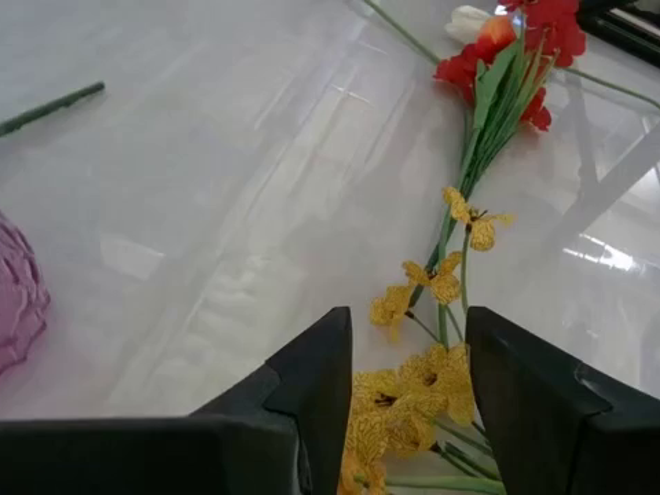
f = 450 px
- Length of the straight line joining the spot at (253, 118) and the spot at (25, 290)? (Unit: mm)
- 180 millimetres
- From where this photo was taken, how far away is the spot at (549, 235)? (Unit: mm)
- 309 millimetres
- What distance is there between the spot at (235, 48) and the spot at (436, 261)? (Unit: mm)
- 224 millimetres
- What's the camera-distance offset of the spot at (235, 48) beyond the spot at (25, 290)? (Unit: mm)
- 180 millimetres
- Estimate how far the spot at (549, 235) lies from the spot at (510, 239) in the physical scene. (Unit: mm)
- 37 millimetres
